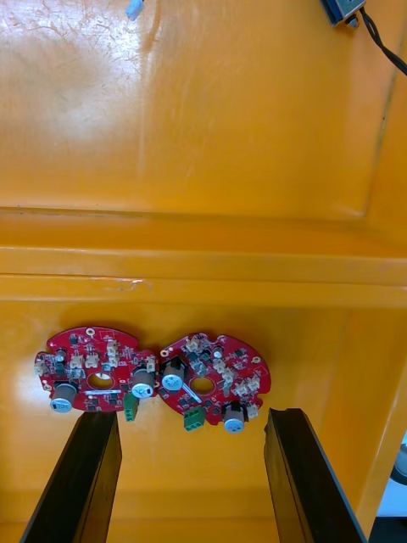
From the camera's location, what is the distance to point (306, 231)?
208mm

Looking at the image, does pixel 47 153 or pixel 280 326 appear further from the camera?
pixel 280 326

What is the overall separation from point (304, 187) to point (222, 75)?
87 millimetres

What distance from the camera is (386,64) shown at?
197mm

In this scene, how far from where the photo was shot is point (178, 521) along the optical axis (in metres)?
0.325

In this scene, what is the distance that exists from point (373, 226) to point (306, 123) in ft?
0.263

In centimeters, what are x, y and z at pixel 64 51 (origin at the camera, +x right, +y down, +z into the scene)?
(-7.5, -12.1, 18.8)

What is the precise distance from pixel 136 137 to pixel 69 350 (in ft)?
0.509

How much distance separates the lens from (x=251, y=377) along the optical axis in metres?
0.256

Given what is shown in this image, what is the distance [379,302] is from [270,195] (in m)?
0.093

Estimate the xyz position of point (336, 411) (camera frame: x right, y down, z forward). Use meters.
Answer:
(0.115, 0.121, 0.269)

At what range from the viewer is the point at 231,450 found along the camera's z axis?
299mm

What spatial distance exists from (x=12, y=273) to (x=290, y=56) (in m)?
0.197

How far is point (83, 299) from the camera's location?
172 mm

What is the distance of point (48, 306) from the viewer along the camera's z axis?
241 mm

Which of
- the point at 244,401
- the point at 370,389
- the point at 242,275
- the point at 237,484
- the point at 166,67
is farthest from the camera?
the point at 237,484

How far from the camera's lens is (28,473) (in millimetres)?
299

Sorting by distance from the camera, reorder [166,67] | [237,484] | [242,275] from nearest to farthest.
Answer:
[242,275], [166,67], [237,484]

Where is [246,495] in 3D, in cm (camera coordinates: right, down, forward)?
(5.0, 22.5, 32.1)

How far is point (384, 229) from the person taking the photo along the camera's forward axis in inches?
8.18

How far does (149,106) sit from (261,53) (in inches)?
2.84

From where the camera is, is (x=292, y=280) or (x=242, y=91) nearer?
(x=292, y=280)

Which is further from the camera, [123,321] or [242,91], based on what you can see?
[123,321]
